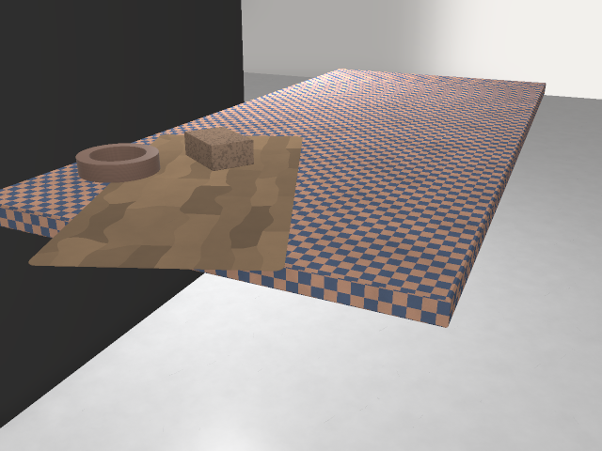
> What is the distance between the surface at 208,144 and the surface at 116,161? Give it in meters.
0.14
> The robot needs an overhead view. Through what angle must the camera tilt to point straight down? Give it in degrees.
67
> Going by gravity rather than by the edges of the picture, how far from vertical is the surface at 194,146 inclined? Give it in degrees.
0
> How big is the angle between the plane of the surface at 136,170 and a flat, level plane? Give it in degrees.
90
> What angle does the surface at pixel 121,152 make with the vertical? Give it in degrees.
0
